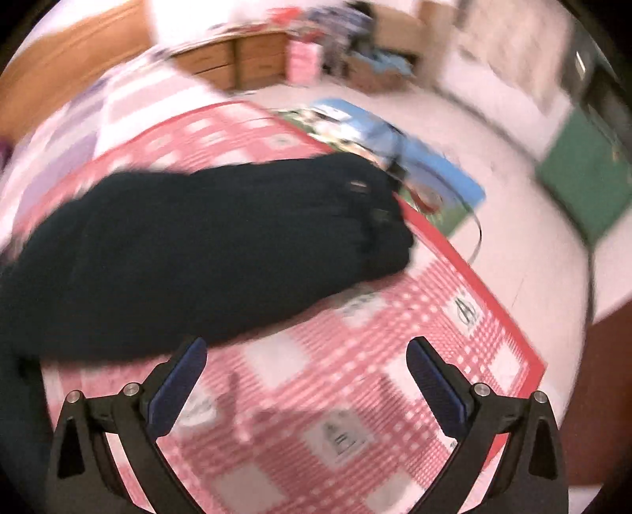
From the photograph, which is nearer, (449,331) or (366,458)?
(366,458)

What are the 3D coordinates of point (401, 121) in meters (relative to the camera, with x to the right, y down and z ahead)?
(0.614, -0.960, 1.303)

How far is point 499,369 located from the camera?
15.1 centimetres

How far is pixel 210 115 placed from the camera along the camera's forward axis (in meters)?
0.265

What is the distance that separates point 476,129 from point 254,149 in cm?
238.5

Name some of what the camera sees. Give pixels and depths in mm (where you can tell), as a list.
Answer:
- green mat (588, 174)
- blue picture mat (430, 157)
- red checked cloth (336, 379): 145 mm

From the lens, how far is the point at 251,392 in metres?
0.135

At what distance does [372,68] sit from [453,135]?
0.776 m

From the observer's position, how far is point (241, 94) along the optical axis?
1300 mm

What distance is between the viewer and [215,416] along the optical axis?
123 mm

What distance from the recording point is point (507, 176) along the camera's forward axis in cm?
124.3

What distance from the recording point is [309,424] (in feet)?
0.421

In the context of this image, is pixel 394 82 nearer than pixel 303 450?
No

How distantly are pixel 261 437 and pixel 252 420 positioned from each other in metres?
0.013

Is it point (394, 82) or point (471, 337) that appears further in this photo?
point (394, 82)

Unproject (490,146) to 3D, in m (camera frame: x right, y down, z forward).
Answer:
(1.553, -1.031, 1.439)

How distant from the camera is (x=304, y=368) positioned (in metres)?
0.148

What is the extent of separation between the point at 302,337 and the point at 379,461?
10.3 centimetres
